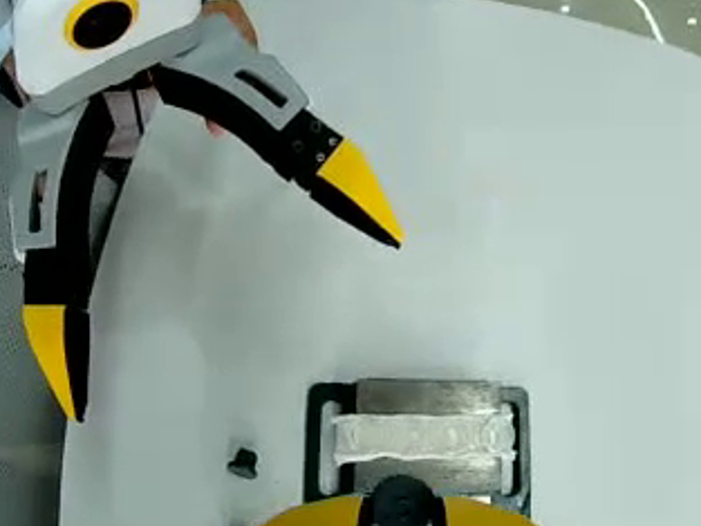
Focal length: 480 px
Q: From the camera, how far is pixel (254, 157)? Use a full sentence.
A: Relative to the camera, pixel (254, 157) sits at a depth of 35.2 cm.
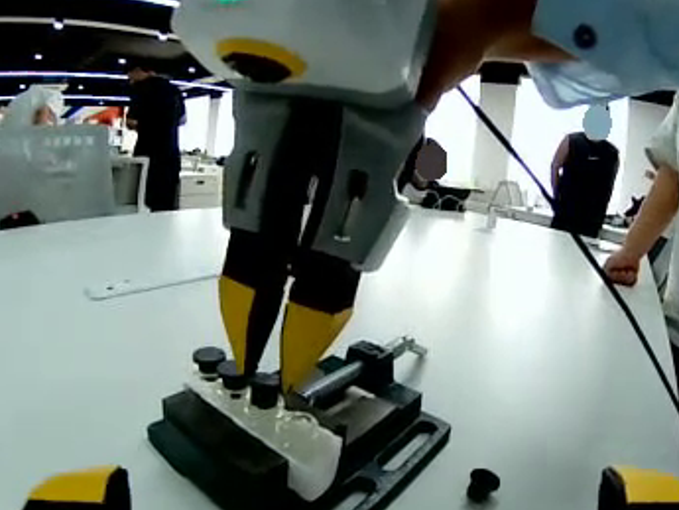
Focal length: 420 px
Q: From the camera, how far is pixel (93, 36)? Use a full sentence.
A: Relative to the camera, pixel (93, 36) sits at a depth of 447.3 cm.
